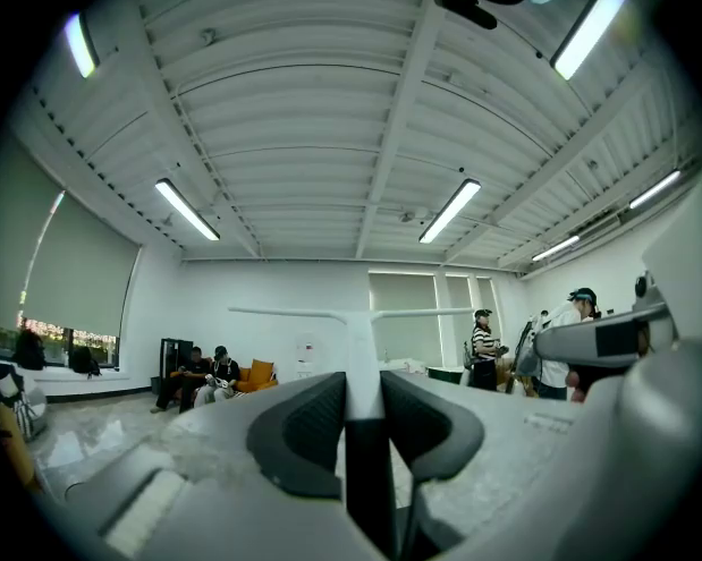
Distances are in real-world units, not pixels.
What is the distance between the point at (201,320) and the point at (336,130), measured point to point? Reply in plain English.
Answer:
Estimated: 3.63 metres.
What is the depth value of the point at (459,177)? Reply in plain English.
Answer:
1.56 metres.
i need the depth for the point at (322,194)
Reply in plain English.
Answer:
It's 1.91 metres away.
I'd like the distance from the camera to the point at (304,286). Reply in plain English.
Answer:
That's 3.05 metres.
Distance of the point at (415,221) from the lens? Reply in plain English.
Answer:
Around 2.40 metres.
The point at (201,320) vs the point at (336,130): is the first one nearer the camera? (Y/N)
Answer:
N
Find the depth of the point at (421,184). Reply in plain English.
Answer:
I'd estimate 1.73 metres.
